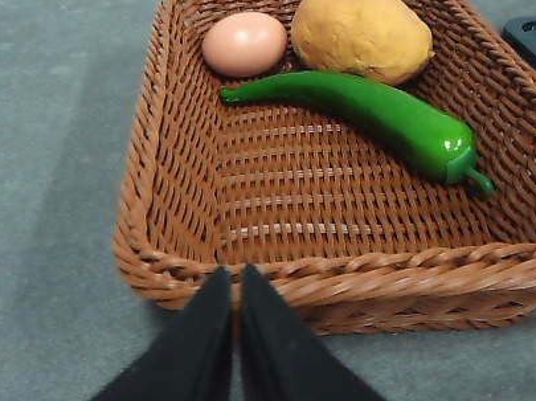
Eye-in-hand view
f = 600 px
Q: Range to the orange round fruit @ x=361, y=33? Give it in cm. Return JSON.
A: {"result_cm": 36.0}
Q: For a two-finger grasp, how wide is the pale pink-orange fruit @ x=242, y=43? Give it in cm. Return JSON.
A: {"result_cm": 5.7}
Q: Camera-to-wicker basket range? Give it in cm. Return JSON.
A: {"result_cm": 28.6}
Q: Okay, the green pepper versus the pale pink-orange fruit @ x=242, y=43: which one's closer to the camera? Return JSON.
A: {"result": "green pepper"}
